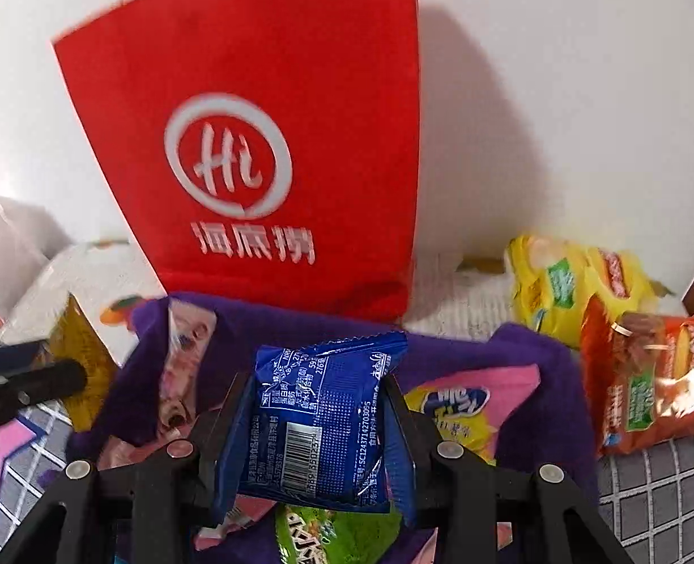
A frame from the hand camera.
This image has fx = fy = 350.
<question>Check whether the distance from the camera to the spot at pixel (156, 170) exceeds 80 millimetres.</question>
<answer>Yes</answer>
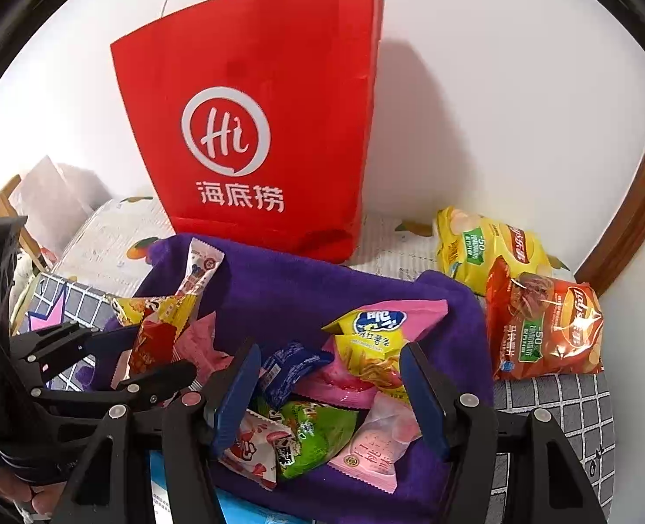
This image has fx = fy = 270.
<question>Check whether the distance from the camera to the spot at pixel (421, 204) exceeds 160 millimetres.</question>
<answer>Yes</answer>
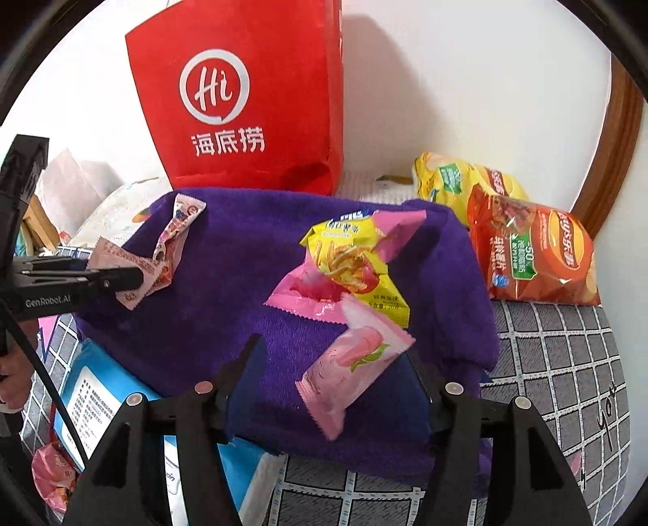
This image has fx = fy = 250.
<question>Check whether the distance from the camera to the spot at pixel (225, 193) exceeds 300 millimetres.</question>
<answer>No</answer>
